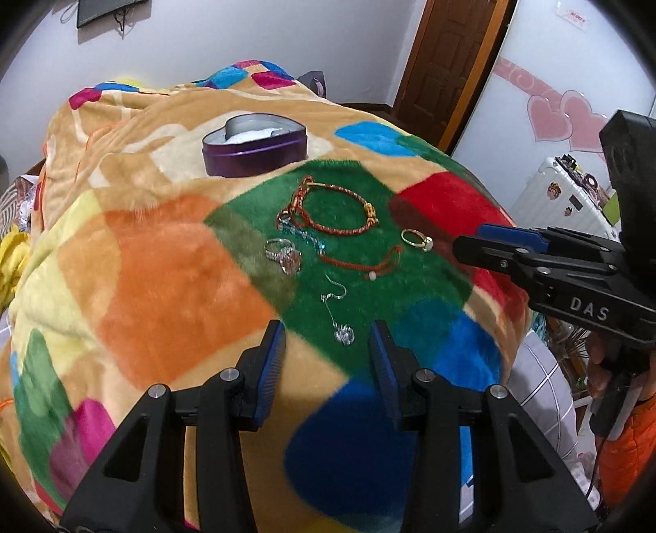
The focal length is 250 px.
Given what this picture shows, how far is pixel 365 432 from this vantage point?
0.301 ft

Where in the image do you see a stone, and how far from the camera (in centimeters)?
(291,262), 15.5 centimeters

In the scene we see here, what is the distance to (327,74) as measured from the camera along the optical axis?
4.683ft

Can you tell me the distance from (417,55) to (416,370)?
2268mm

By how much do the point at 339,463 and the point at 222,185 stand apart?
0.215 m

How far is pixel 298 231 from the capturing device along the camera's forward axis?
17.4 centimetres

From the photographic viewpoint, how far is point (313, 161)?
0.220 meters

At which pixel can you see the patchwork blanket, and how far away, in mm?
[156, 267], 112 mm

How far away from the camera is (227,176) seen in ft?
0.677

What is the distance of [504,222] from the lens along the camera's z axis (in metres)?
0.234

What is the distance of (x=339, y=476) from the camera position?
7.7cm

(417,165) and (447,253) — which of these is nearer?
(447,253)

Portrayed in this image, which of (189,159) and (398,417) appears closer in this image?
(398,417)

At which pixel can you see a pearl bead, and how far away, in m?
(372,276), 0.153 m

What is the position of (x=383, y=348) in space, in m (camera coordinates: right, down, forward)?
(0.022, 0.034, 0.095)

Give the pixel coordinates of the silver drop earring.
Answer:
(344, 335)

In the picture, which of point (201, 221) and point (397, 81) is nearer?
point (201, 221)

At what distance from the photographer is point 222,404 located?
0.205ft

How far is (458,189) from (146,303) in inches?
11.01

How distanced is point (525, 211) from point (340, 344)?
0.855m

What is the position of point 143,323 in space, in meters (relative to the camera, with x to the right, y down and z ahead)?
(-0.090, 0.029, 0.096)
